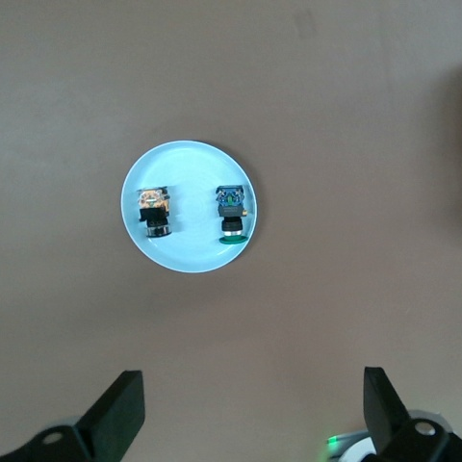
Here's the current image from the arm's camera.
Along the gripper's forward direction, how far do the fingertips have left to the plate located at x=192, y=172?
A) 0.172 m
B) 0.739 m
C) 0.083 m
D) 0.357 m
D)
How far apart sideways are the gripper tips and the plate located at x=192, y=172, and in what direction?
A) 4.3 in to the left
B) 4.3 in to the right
A)
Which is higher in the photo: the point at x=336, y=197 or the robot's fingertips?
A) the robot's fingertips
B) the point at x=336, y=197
B)
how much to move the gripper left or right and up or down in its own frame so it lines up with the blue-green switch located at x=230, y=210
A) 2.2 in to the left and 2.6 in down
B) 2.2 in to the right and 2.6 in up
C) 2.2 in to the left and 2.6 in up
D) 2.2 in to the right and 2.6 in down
C)
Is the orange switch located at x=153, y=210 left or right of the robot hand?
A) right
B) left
B)
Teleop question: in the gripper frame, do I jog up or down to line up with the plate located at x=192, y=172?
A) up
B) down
A)
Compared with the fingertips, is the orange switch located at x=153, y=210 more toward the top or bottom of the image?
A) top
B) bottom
A)
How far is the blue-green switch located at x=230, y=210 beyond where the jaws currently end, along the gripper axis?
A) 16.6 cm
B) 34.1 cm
B)
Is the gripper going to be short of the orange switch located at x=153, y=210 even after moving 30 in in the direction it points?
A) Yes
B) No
B)
